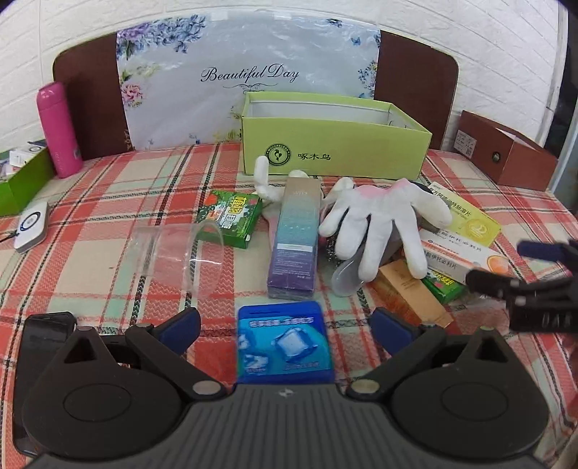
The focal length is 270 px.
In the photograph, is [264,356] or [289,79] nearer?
[264,356]

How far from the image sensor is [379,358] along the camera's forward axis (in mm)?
190

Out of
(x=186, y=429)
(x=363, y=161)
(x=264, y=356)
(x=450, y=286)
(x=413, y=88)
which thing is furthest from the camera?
(x=413, y=88)

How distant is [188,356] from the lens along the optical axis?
0.182 metres

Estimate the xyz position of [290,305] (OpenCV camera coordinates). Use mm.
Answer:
(3, 39, 165)

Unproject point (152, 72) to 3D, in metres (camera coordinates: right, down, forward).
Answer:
(-0.237, -0.306, 0.363)

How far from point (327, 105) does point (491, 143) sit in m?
0.376

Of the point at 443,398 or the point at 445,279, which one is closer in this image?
the point at 443,398

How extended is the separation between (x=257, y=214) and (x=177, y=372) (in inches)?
9.17

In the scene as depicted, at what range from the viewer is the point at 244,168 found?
1.229 ft

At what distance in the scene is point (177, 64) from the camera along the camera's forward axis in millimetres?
366

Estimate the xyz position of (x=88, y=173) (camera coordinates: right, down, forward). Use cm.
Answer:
(-36.3, -13.0, 38.5)

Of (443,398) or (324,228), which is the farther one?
(324,228)

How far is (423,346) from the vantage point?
3.00 inches

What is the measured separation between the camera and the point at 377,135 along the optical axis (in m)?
0.338

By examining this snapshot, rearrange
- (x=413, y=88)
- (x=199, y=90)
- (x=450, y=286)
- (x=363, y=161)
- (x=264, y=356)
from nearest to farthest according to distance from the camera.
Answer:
(x=264, y=356) → (x=450, y=286) → (x=363, y=161) → (x=199, y=90) → (x=413, y=88)

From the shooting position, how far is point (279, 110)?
0.450 meters

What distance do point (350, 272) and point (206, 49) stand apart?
0.428 m

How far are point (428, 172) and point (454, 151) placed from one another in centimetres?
24.6

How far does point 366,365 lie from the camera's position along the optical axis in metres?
0.186

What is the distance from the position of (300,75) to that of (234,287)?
395mm

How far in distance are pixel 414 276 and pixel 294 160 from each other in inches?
9.05

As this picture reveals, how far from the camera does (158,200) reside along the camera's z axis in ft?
1.070
